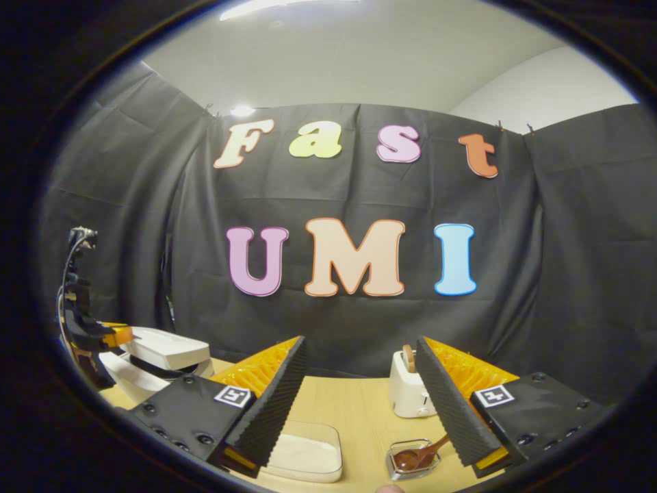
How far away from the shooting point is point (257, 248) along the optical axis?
818 mm

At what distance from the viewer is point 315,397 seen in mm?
510

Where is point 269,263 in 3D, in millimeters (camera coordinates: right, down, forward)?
(-220, 72, 802)

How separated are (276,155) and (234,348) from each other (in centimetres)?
93.6

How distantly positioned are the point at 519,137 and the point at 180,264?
1.929 m

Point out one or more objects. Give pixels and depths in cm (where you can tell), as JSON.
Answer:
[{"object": "wire chopstick holder", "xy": [417, 473]}, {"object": "table", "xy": [356, 411], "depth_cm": 43.6}, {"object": "white toaster", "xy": [408, 392], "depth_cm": 37.0}]

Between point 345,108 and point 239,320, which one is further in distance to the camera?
point 345,108

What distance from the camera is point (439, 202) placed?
0.794m

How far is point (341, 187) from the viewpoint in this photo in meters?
0.843

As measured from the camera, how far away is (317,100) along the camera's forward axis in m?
1.850

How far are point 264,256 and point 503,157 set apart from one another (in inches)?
49.76

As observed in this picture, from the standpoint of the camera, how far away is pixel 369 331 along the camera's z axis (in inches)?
29.06

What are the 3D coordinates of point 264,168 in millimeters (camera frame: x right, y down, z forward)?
(-286, -377, 868)

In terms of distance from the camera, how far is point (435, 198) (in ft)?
2.624

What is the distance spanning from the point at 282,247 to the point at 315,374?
1.893 feet

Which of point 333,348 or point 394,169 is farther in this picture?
point 394,169

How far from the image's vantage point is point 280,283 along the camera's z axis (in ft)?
2.641

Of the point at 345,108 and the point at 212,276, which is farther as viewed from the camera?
the point at 345,108
